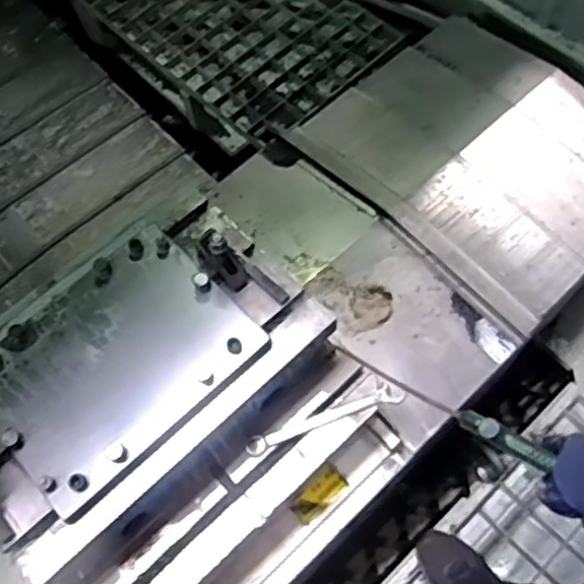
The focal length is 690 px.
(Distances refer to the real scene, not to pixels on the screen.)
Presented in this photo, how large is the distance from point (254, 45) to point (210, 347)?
1.130 m

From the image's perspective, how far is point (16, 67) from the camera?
1952 millimetres

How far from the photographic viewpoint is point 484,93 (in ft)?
5.182

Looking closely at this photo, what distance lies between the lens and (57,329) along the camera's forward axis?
1050 millimetres

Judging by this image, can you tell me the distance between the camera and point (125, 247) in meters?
1.109

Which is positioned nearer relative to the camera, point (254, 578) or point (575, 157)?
point (254, 578)

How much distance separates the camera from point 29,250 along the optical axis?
174.7 centimetres

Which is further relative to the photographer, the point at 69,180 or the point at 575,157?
the point at 69,180

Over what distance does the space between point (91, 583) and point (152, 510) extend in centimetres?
15.0

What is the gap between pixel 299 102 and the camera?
185.0 centimetres

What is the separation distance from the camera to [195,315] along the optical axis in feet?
3.498

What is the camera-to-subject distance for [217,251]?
103.7 cm

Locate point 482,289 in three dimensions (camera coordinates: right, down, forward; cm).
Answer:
(38.1, -0.4, 139.4)

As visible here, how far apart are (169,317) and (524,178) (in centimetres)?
83.4

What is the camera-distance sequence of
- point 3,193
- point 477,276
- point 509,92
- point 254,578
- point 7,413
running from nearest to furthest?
1. point 7,413
2. point 254,578
3. point 477,276
4. point 509,92
5. point 3,193

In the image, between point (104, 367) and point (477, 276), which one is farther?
point (477, 276)

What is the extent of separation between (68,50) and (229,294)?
1.254m

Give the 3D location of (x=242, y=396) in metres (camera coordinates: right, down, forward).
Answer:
(-0.075, 0.158, 1.042)

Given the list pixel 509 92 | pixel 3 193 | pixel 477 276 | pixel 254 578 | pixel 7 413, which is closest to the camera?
pixel 7 413

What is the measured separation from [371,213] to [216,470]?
0.624m

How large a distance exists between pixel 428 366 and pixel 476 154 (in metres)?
0.493

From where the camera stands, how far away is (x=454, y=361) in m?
1.335

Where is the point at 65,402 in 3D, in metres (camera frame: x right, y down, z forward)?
(-0.332, 0.162, 1.004)
